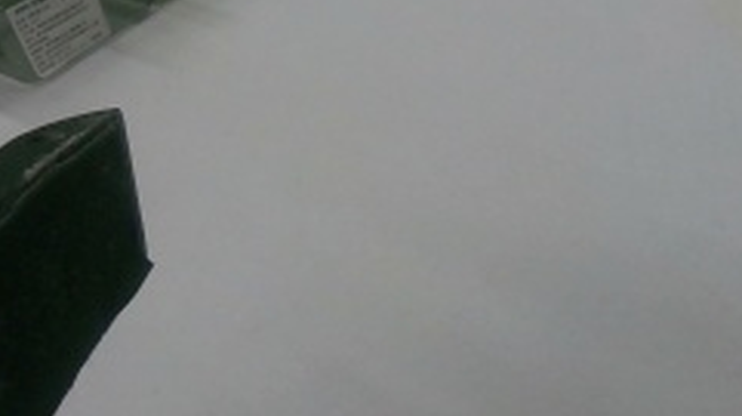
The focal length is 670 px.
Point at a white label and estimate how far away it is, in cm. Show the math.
Pixel: (60, 23)
Endpoints: (24, 44), (100, 4)
Span in pixels = √((100 − 24)² + (44 − 4)²) = 86 px
Real span ≈ 3.2 cm
Distance from the camera = focal length × real span / span in pixels = 670 × 3.2 / 86 = 24.9 cm
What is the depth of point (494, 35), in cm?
26.2
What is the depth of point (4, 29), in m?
0.232
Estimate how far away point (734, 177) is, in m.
0.197
